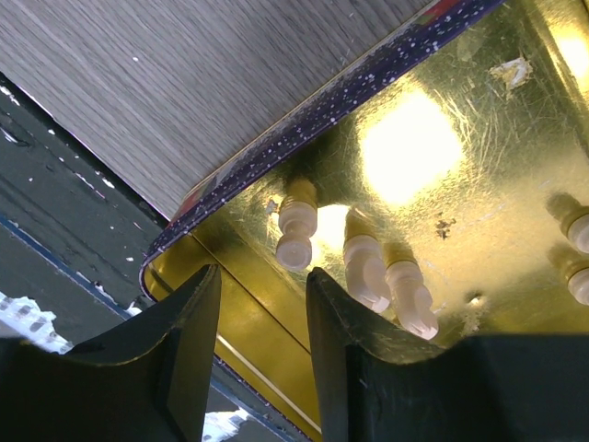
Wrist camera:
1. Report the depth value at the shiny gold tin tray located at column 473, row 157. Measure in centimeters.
About 16.3 centimeters.
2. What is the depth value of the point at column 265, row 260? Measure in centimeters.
About 19.3 centimeters.
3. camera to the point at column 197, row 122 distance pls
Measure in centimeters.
About 16.5 centimeters.
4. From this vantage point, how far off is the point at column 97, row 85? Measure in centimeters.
About 15.9 centimeters.
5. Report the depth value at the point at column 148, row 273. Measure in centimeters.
About 13.8 centimeters.
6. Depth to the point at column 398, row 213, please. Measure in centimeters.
About 17.6 centimeters.
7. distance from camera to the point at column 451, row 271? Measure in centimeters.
About 19.0 centimeters.
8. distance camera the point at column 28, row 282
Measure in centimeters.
About 20.7 centimeters.
